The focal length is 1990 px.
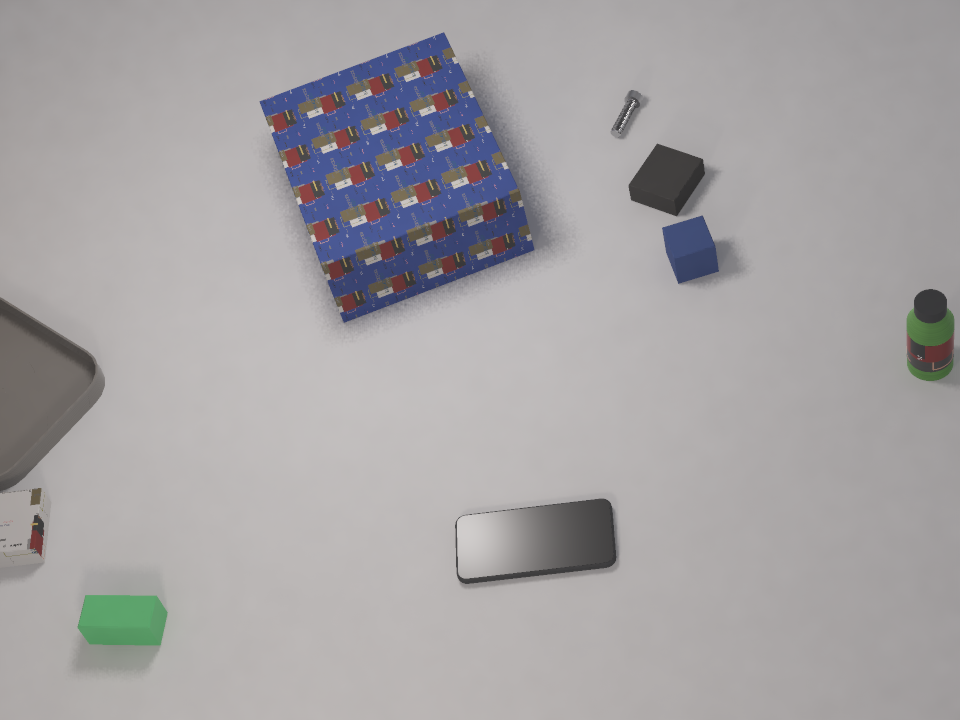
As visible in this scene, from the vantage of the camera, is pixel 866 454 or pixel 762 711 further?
pixel 866 454

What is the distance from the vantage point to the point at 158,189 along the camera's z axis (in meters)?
2.231

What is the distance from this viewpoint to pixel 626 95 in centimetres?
216.5

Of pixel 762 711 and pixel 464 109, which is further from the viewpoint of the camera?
pixel 464 109

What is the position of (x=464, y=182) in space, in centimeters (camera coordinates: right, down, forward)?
(-1.6, -18.0, 202.4)

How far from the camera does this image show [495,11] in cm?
229.8

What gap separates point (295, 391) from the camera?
2033 mm

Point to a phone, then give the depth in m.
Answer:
[535, 541], 1.871 m

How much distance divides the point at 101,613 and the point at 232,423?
25.1 cm

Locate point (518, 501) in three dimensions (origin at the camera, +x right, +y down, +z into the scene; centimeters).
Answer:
(3.7, 13.6, 190.9)

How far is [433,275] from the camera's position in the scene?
206.1 centimetres

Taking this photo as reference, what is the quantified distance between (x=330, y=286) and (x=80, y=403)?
0.942 feet

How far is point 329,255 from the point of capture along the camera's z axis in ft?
6.562

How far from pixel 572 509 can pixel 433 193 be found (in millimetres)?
366

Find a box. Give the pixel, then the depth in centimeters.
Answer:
(397, 176), 204.5 centimeters

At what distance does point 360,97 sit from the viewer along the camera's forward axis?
6.954 feet

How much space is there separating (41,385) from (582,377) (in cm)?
57.4

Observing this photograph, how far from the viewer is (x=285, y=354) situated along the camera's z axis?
206.3cm
